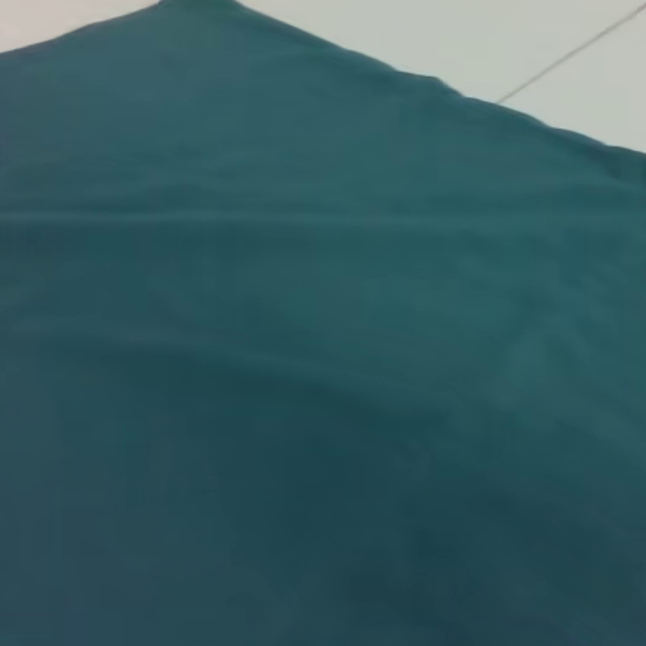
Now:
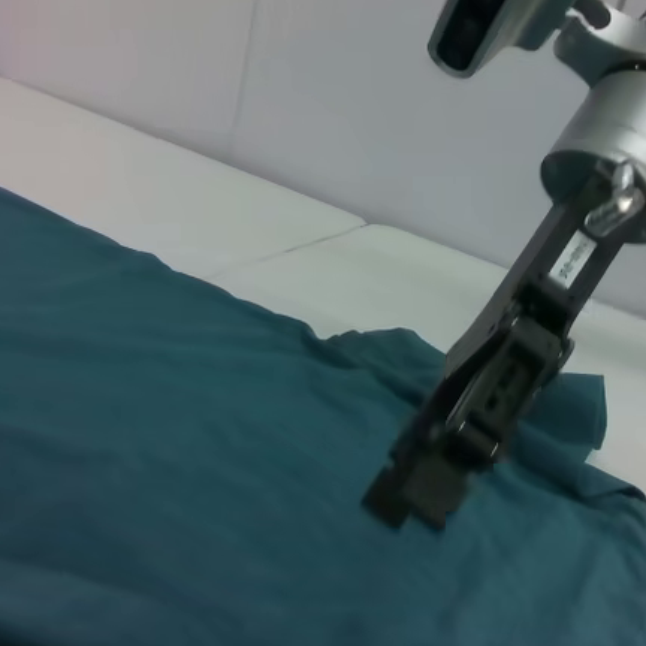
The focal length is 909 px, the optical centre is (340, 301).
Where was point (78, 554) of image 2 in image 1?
[428, 582]
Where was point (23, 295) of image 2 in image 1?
[296, 167]
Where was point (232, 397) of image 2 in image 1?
[576, 294]
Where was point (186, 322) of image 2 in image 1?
[495, 178]
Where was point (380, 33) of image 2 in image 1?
out of view
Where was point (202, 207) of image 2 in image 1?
out of view
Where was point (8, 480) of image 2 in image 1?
[324, 465]
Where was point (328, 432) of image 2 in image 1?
out of view
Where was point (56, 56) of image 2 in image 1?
out of view
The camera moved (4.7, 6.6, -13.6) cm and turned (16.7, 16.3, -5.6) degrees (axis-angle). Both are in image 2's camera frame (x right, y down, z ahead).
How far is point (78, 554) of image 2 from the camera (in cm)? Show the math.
Match in image 1: (428, 582)
Lens distortion: small
Without the rotation = (428, 582) rotated by (-16.7, -16.3, 5.6) degrees = (111, 917)
Shift in y = 917 - 554 = 363 px
Pixels from centre = 917 - 301 = 616 px
Depth = (focal length · move down - pixels from centre · move ahead) / shift = (909 · 6.6 - 616 · (-13.6)) / 363 = (5999.4 - (-8377.6)) / 363 = 14377 / 363 = 39.6 cm
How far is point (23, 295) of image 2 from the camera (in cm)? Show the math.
Match in image 1: (296, 167)
Lens distortion: small
Without the rotation = (296, 167) rotated by (-16.7, -16.3, 5.6) degrees = (25, 418)
Shift in y = 418 - 295 = 123 px
Pixels from centre = 418 - 301 = 117 px
Depth = (focal length · move down - pixels from centre · move ahead) / shift = (909 · 6.6 - 117 · (-13.6)) / 123 = (5999.4 - (-1591.2)) / 123 = 7590.6 / 123 = 61.7 cm
